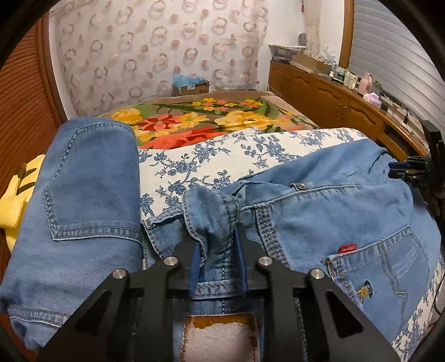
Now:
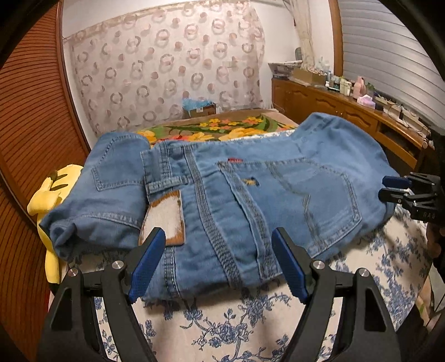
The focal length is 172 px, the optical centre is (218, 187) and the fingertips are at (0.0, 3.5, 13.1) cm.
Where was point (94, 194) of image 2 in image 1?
[49, 245]
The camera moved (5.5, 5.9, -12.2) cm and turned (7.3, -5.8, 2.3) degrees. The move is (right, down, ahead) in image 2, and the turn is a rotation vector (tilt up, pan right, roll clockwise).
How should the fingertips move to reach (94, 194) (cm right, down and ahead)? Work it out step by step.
In image 1: (49, 245)
Lens distortion: too large to triangulate
Depth by eye ≈ 20.0 cm
Right of the camera ≈ -17.7 cm
Down from the camera ≈ 1.0 cm
From the fingertips = (right, down, depth) - fingertips = (-17.7, 1.0, 20.0) - (0.0, 3.5, 13.1) = (-17.7, -2.5, 6.9) cm
Between the fingers? no
